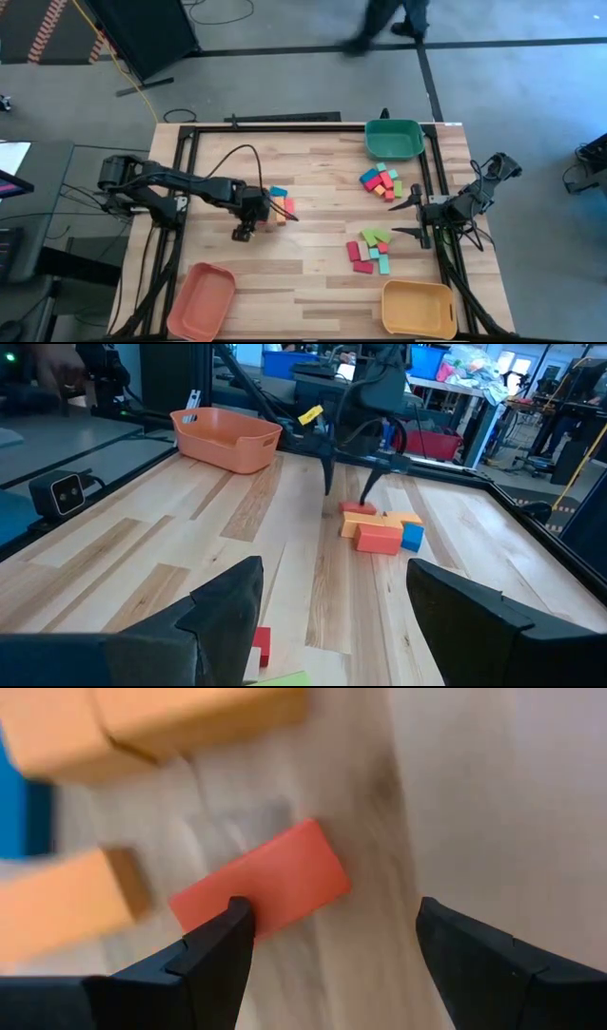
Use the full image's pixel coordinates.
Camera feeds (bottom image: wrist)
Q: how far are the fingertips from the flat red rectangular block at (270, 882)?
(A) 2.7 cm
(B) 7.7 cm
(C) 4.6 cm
(A)
